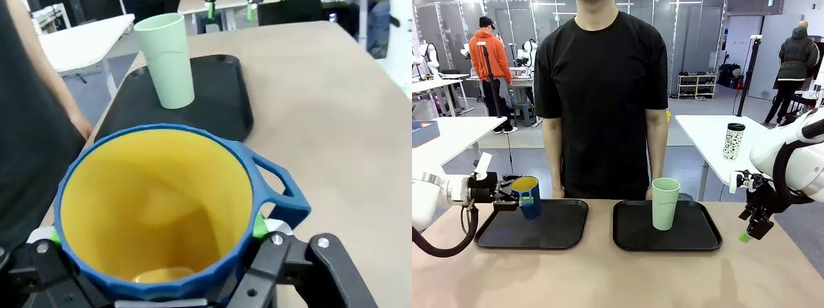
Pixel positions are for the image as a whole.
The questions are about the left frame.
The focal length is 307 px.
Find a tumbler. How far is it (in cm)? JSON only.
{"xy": [167, 58], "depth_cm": 50.9}
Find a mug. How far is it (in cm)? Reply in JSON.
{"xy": [160, 211], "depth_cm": 15.7}
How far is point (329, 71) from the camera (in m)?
0.556
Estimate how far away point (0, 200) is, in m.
0.350
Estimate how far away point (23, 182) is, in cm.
38.5
